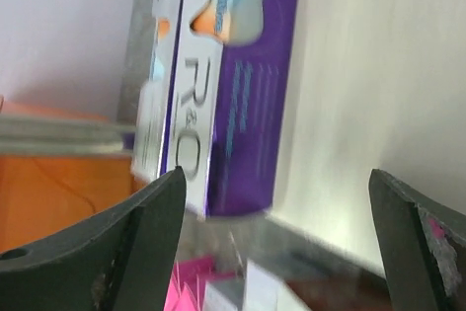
Prompt: Which direction should the gripper move sideways to give the cream board seen at column 443, row 38 a wide berth?
Response: left

Prompt: What lateral direction should the gripper take to retreat from the purple box seen at column 255, row 38?
Response: right

